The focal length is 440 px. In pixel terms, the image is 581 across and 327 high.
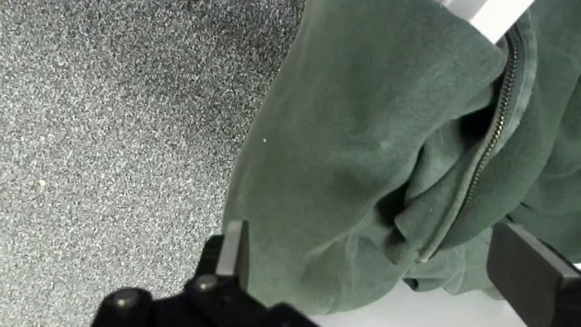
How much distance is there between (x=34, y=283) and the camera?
1.319 meters

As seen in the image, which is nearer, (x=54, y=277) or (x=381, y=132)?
(x=381, y=132)

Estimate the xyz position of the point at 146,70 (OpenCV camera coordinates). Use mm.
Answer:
(-317, -204, 977)

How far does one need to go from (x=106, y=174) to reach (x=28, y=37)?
1.159 feet

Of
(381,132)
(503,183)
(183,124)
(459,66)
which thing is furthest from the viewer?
(183,124)

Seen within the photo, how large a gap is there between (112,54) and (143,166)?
27.5cm

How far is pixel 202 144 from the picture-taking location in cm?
105.1

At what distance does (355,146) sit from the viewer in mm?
222

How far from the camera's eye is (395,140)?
210mm

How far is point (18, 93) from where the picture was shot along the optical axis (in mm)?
1027

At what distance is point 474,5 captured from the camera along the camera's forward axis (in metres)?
0.191

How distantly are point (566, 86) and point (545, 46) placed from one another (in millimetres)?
28

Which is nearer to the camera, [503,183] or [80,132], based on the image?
[503,183]

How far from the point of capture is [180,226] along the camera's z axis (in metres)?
1.170

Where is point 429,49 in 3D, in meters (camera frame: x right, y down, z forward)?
(0.061, -0.050, 0.197)

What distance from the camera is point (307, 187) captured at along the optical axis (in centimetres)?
23.8

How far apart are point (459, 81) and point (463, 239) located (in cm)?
12.2

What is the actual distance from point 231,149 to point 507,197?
32.89 inches

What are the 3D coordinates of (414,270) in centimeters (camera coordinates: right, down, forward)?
(11.0, 9.5, 39.0)

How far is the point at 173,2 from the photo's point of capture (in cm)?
90.5

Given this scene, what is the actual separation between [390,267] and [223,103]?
0.727 metres

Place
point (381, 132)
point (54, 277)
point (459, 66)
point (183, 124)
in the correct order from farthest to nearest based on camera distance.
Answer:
point (54, 277)
point (183, 124)
point (381, 132)
point (459, 66)
